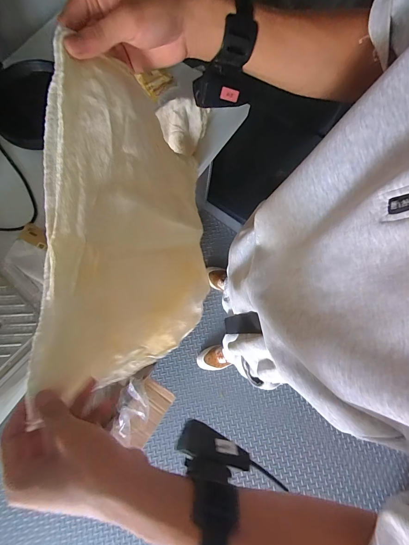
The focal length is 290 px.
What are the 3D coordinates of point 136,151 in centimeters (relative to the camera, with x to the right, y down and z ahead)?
(-7.7, -13.8, 32.6)

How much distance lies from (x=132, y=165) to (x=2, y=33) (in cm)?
90.1

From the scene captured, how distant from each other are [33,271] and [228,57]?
0.522 metres

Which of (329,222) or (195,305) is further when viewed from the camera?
(195,305)

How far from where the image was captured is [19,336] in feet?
1.766

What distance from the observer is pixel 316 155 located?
0.286 m

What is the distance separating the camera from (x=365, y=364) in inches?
8.47

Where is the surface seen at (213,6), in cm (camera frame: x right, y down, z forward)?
(0.8, -26.2, 28.3)

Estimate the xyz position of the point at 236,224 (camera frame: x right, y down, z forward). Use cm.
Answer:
(16.7, -25.1, 148.7)

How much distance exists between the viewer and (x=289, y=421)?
53.8 cm

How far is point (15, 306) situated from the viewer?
0.554m

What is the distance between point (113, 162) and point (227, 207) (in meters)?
1.207

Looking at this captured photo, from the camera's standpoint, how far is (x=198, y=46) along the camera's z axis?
0.307m

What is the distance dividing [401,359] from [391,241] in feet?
0.272

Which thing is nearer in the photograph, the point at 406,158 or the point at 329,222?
the point at 406,158

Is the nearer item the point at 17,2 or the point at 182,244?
the point at 182,244

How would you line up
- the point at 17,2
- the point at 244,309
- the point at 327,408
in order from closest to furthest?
the point at 327,408
the point at 244,309
the point at 17,2

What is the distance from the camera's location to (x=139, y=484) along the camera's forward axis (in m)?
0.213

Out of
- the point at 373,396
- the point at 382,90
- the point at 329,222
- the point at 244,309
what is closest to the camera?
the point at 373,396

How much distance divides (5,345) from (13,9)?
3.004 feet

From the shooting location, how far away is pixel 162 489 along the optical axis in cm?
21.9

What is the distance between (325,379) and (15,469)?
0.262 m

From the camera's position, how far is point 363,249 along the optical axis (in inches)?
9.21
